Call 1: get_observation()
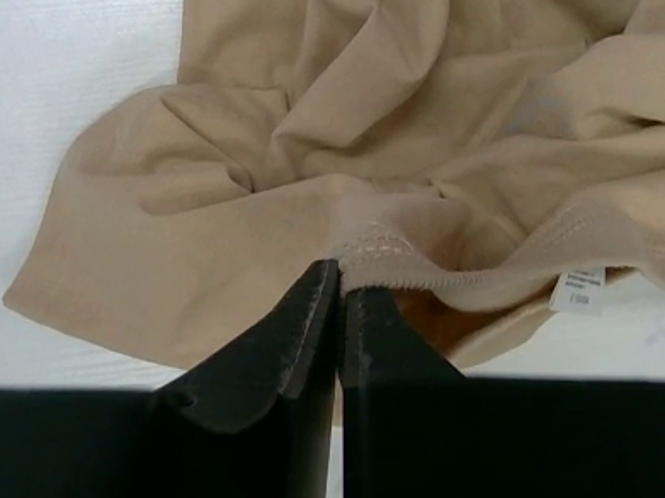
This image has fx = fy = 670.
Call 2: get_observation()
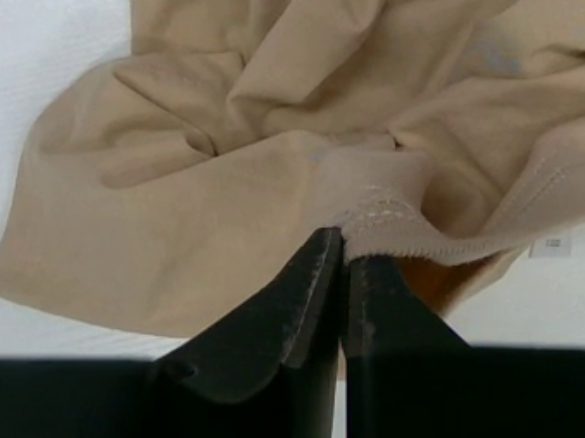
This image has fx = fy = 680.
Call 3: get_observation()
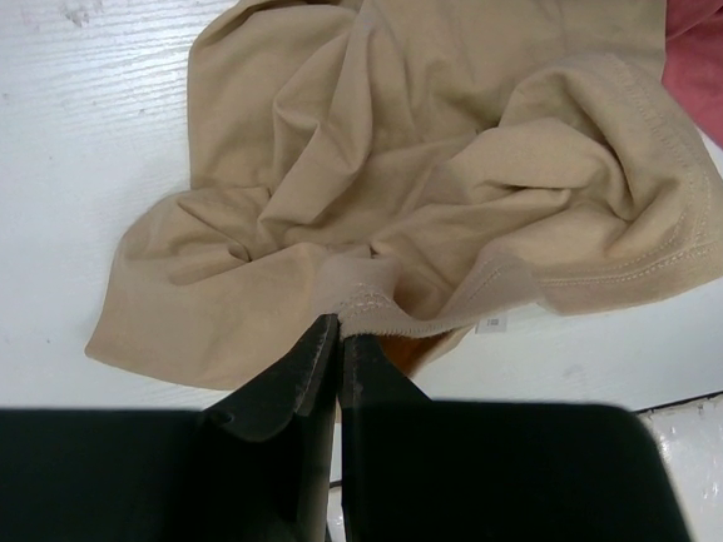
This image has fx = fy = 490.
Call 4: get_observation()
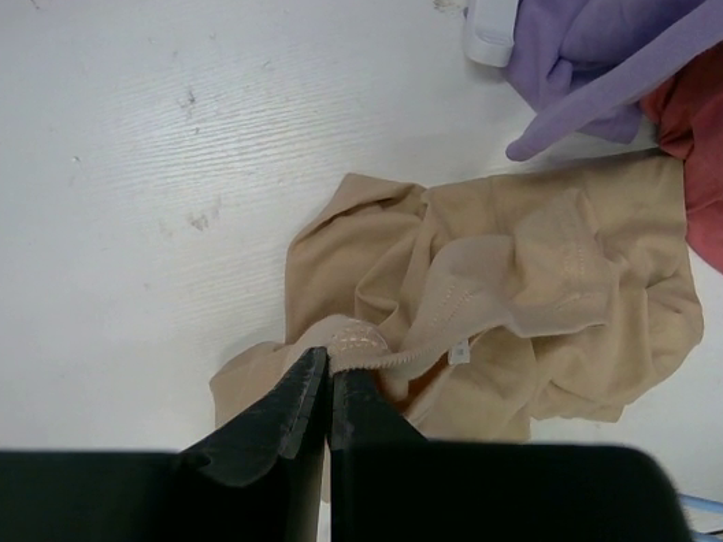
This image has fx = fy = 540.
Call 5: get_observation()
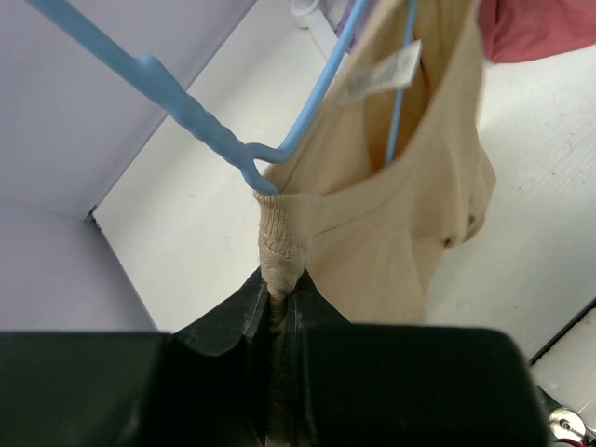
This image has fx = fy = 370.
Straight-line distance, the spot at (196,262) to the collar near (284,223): 20 in.
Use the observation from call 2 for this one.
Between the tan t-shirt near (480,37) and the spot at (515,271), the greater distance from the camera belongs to the spot at (515,271).
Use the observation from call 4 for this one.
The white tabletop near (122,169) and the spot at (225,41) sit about 5 in from each other.
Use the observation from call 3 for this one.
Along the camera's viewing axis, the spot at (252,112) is 11 in out.
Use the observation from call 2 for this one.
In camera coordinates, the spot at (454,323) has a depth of 13 in.
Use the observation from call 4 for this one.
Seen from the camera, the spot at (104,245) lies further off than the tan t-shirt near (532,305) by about 5 in.
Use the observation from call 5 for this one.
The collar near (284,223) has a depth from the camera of 4 in.
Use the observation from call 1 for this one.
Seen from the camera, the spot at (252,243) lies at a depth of 10 in.
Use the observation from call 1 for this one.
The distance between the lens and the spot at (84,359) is 12 in.
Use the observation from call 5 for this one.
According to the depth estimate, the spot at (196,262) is 24 in from the camera.
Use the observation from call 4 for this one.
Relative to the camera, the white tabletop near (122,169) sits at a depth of 16 in.
